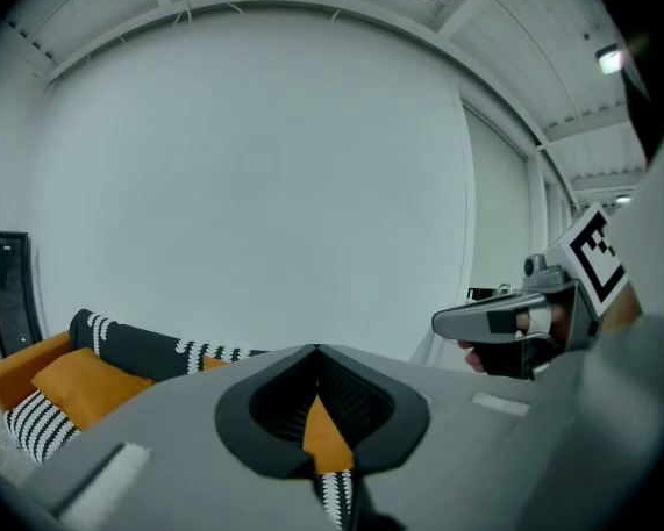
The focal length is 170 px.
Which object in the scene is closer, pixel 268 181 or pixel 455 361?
pixel 268 181

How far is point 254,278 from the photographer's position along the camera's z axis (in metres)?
0.63

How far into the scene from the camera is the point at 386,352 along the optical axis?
2.623 feet

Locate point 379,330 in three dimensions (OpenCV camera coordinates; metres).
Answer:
(0.222, 0.302, 0.777)

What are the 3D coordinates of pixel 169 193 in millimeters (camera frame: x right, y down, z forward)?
(-662, -297, 522)

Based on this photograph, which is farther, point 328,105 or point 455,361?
point 455,361

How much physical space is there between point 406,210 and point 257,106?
2.687 ft

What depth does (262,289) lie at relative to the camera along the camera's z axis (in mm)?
643

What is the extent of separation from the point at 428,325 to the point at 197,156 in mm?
1351

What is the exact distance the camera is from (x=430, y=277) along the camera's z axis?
2.688ft

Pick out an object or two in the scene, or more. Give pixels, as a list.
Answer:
- orange pillow [84,380]

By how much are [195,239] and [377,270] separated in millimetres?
752

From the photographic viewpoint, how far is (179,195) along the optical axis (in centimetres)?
53.5

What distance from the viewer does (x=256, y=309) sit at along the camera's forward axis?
64.4 centimetres

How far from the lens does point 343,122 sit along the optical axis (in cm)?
65.7

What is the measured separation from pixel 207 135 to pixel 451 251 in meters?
1.29

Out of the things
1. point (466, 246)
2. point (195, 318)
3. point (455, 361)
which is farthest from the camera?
point (466, 246)

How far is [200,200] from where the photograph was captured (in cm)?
56.0
